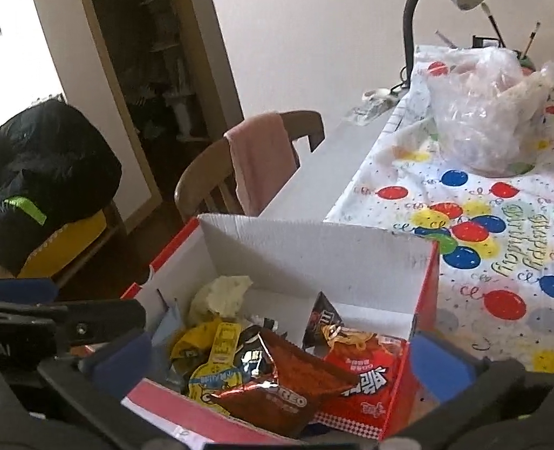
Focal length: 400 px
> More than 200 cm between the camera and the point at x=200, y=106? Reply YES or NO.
YES
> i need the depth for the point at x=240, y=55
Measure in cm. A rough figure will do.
It's roughly 124 cm from the lens.
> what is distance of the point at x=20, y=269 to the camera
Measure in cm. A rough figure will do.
Its depth is about 145 cm.
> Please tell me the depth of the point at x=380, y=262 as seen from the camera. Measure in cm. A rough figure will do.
Its depth is about 39 cm.
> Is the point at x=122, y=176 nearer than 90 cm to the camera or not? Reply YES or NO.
NO
